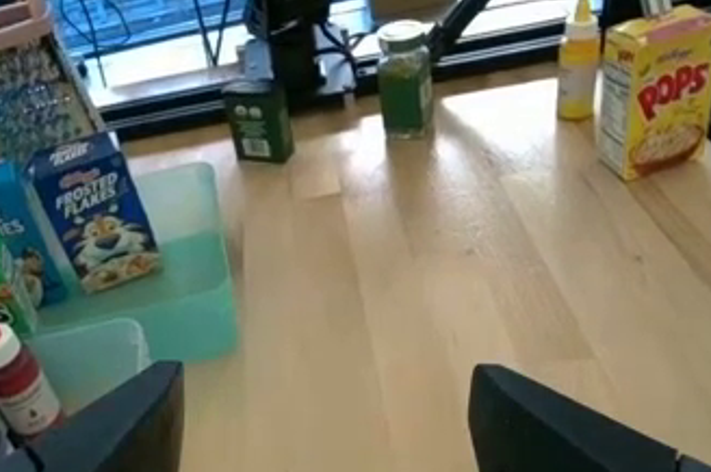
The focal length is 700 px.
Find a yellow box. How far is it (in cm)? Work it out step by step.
Location: (660, 48)
Edges: (645, 175), (668, 14)
Size in the image = sqrt((668 - 645)**2 + (175 - 14)**2) = 163 px
Actual size ~ 12.9 cm
Depth = focal length * actual size / size in the image = 700 * 12.9 / 163 = 55.4 cm
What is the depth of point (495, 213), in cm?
59.1
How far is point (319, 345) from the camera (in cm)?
51.3
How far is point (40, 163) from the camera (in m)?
0.543
